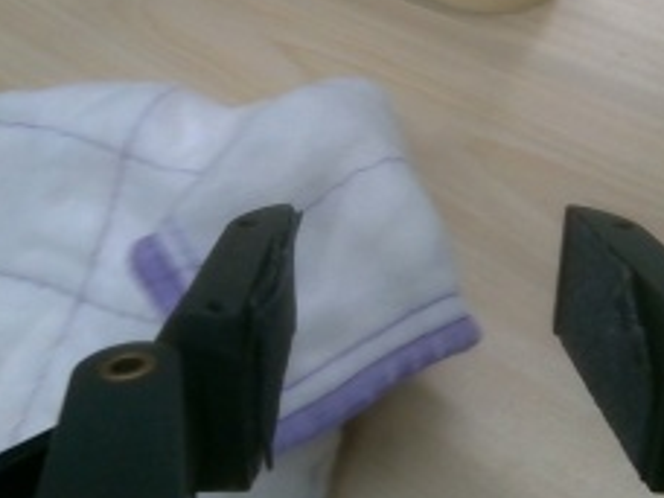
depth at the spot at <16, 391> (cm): 18.3
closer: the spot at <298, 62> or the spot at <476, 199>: spot at <476, 199>
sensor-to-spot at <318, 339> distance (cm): 15.8
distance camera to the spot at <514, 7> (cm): 23.6
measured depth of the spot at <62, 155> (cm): 20.6
